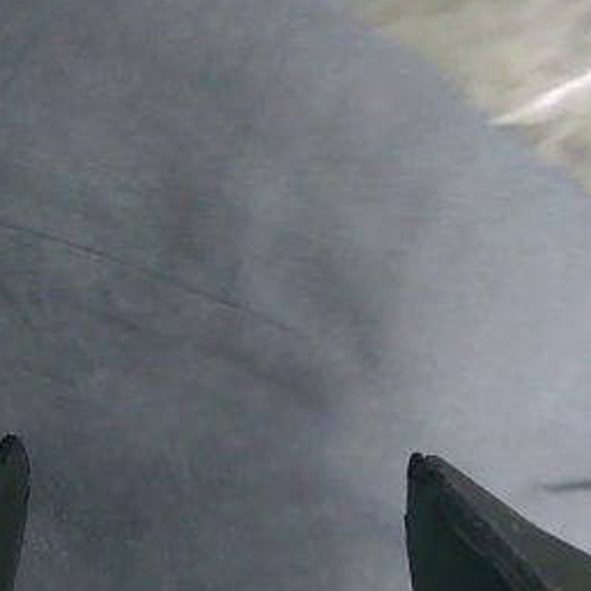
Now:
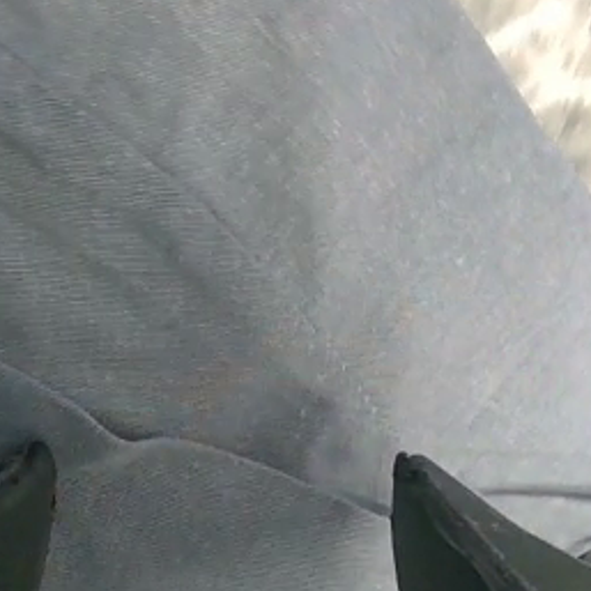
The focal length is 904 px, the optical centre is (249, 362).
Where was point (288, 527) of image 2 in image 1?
hidden
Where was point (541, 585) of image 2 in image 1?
on the gripper
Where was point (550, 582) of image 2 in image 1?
on the gripper
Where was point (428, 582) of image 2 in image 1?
on the gripper
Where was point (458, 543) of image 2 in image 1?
on the gripper
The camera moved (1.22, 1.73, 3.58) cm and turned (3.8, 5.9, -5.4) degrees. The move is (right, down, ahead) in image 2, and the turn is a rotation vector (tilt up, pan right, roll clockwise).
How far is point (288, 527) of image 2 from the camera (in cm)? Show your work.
Same point in image 1: hidden, so can't triangulate
Depth ≈ 17.9 cm
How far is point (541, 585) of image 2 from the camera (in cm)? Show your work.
Same point in image 1: it moves with the camera, so can't triangulate
Depth ≈ 9.0 cm
